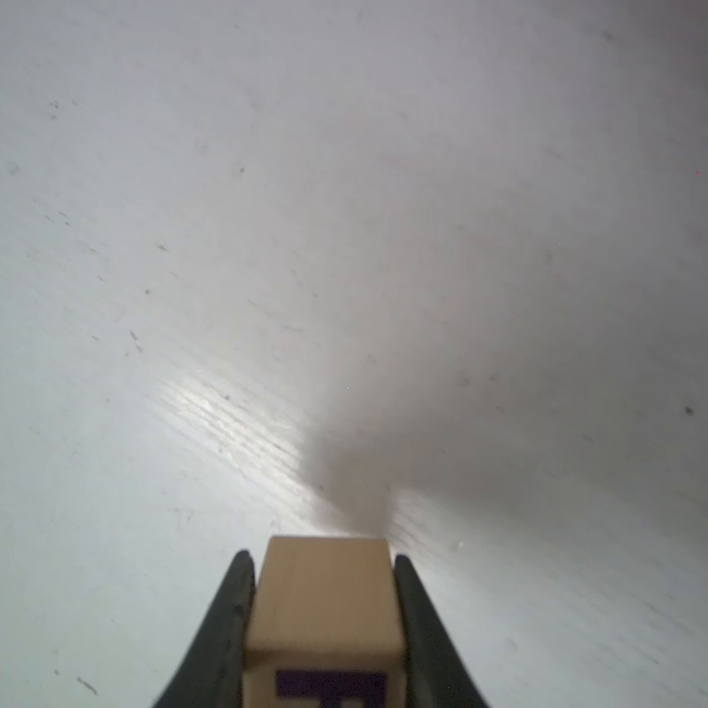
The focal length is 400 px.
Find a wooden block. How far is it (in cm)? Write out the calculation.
Pixel: (327, 628)
Edge pixels: (249, 622), (401, 622)
Span in the image = 401 - 249 = 152 px
True span ≈ 2.8 cm
Distance from the camera = focal length * true span / span in the image = 400 * 2.8 / 152 = 7.4 cm
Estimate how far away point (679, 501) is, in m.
0.10
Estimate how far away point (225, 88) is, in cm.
10.1
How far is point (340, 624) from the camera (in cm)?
7.4
